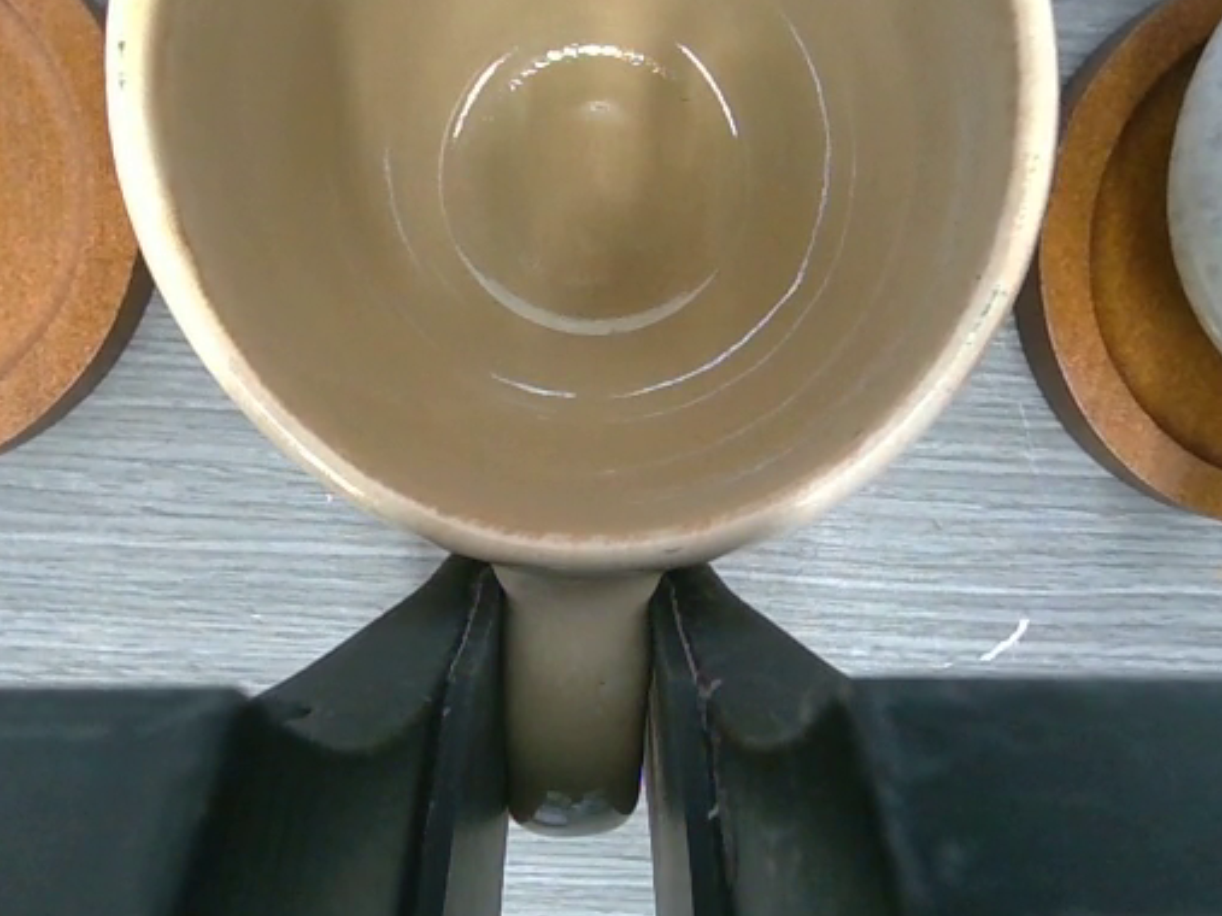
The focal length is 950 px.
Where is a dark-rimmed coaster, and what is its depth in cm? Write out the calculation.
Location: (1131, 374)
Opposite edges: (1131, 25), (1178, 505)
Size in pixels = √((1178 - 1131)² + (505 - 25)²) = 482 px
True size ≈ 8.9 cm
Distance = focal length × true size / size in pixels = 950 × 8.9 / 482 = 17.5 cm
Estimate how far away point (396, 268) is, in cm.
13.2
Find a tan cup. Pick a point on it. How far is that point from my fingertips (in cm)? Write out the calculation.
Where the fingertips would meet: at (578, 534), depth ≈ 14.9 cm
Tan cup: at (586, 181), depth ≈ 15.2 cm
Forward = object depth - fingertip depth = 15.2 - 14.9 = 0.3 cm
Right of the fingertips ≈ 0.1 cm
Down from the fingertips ≈ -5.6 cm
Total distance = √(forward² + right² + down²) = √(0.3² + 0.1² + (-5.6)²) = 5.6 cm
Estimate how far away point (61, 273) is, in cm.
16.9
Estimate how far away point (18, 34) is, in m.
0.164
